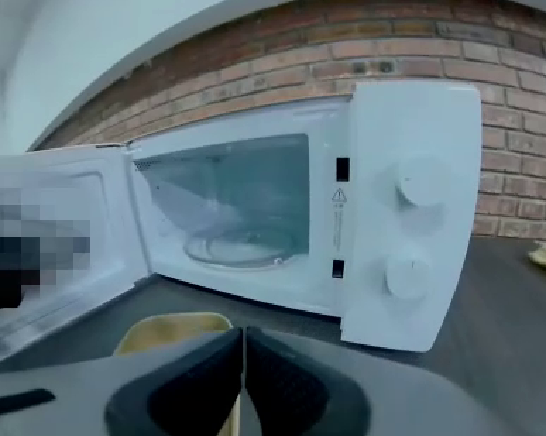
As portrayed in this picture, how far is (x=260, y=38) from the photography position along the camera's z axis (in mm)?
542

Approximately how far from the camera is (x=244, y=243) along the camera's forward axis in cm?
38.8

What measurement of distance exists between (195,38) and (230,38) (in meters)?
0.15

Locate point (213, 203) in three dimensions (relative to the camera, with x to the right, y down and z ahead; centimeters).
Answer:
(-14.9, -3.6, 52.3)

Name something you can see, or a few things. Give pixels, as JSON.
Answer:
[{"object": "container", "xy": [171, 336]}]

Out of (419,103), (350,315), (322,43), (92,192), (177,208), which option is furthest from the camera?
(322,43)

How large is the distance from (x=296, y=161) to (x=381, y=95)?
32.0cm

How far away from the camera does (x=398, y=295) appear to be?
160 mm

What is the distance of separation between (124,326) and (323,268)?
27.0cm

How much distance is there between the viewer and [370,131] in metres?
0.15

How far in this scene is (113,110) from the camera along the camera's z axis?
0.82 metres

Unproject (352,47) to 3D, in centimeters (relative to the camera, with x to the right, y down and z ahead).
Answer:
(22.2, -45.5, 47.8)

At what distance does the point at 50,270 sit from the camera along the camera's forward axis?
0.19 meters

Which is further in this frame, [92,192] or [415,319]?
[92,192]

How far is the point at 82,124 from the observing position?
3.115ft

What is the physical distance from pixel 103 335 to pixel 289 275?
26.7 cm

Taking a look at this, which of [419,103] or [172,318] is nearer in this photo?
[419,103]

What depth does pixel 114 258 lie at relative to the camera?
0.28m
